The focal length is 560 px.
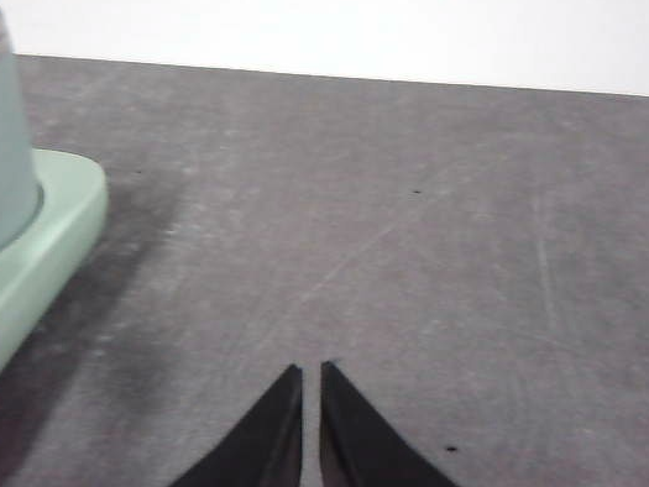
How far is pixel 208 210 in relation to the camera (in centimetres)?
40.6

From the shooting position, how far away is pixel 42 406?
253 millimetres

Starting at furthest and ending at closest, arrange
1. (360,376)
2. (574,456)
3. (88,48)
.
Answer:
(88,48) → (360,376) → (574,456)

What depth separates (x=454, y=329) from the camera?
0.32m

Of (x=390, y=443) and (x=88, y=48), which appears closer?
(x=390, y=443)

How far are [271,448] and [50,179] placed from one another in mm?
282

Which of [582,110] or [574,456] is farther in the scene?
[582,110]

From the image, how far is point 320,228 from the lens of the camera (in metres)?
0.40

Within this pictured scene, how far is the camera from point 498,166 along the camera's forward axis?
499mm

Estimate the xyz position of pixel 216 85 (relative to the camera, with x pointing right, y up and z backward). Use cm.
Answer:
(-12.3, 18.1, -63.8)

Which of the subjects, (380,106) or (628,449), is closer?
(628,449)

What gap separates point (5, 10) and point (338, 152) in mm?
481

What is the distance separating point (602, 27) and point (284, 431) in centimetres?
69.4

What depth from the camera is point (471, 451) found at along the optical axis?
0.25 m

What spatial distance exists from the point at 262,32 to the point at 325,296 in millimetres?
448

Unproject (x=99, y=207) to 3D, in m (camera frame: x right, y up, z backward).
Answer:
(-0.129, 0.021, -0.318)

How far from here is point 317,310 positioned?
1.056ft

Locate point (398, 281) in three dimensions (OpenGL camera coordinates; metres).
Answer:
(0.046, -0.024, -0.350)

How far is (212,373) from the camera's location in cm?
27.7

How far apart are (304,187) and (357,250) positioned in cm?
9.4

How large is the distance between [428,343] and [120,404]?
16.0cm

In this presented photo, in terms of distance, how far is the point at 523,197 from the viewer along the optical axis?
45.4cm

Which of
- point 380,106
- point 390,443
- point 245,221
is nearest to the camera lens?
point 390,443
